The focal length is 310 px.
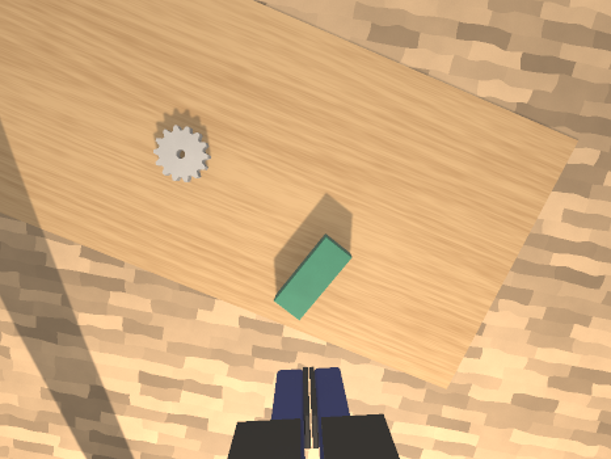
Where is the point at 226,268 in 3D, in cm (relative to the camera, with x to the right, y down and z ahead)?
(-7.6, 3.7, 30.0)

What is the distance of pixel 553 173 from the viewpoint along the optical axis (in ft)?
0.910

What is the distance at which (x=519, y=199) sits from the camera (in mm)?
281

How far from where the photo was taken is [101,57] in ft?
0.920

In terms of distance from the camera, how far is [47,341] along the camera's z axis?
318mm

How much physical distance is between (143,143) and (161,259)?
10.7 cm

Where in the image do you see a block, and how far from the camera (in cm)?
[312,277], 27.8 cm

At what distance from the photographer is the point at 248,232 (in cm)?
29.5

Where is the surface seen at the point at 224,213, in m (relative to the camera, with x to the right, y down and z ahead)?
(-0.075, -0.015, 0.294)

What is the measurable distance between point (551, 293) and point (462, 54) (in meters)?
0.231

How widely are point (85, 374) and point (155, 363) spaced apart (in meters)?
0.075

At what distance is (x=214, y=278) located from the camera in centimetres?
30.2

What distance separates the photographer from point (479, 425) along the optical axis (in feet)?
1.023

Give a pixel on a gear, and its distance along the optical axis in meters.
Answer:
(173, 150), 0.281 meters

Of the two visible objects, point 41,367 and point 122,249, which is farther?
point 41,367

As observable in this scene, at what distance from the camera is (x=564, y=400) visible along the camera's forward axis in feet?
1.000
